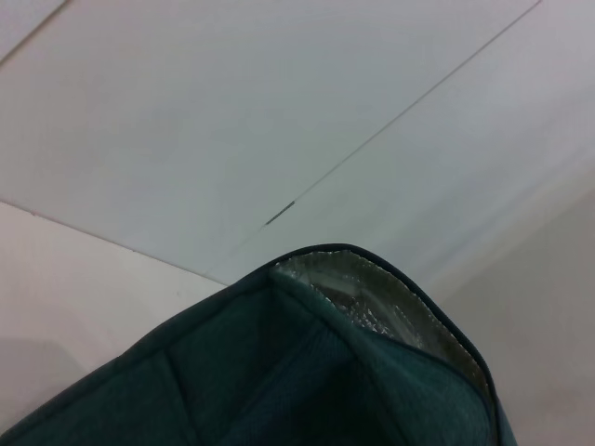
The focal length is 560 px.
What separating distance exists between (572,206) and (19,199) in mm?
1573

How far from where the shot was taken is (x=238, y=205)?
2.016 feet

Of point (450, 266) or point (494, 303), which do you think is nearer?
point (450, 266)

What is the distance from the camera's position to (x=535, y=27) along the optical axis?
0.670 meters

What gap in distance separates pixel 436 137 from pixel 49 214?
19.54 inches

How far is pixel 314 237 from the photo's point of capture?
2.586 ft

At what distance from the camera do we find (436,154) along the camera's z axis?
31.39 inches

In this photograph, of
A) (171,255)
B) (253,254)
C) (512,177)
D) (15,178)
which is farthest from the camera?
(512,177)

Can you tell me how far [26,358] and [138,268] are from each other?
0.224m

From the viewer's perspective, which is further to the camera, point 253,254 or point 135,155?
point 253,254

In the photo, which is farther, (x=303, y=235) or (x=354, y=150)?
(x=303, y=235)

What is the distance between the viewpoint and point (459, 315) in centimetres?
168.4

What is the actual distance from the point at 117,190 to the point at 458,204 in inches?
27.77

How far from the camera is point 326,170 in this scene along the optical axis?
2.161 feet

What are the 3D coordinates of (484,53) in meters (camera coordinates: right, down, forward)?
(0.220, -0.197, 0.652)

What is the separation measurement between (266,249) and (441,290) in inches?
36.73

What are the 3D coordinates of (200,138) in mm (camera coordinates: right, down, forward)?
(-79, -76, 493)

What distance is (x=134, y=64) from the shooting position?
0.396 metres

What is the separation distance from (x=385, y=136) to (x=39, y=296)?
0.431 m

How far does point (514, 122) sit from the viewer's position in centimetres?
86.3

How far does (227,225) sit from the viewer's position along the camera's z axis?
2.076 feet

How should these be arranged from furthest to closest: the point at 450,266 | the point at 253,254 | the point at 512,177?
the point at 450,266 → the point at 512,177 → the point at 253,254

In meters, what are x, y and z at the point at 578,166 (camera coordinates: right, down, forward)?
(0.650, -0.134, 1.295)
